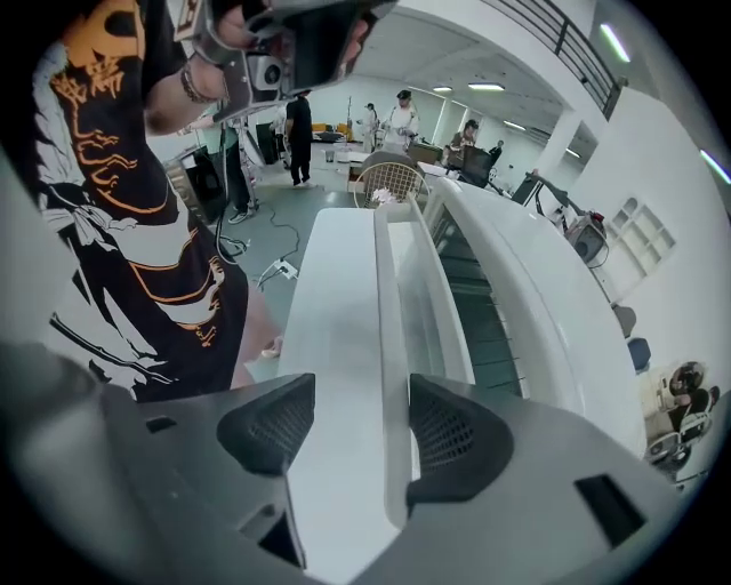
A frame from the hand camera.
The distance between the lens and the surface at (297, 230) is 1.532 metres.
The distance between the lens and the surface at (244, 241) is 1.375 metres.
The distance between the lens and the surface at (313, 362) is 0.304 metres.
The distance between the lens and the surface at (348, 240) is 0.514 metres.
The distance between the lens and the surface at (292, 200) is 1.867 metres.
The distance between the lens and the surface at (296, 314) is 0.355 metres.
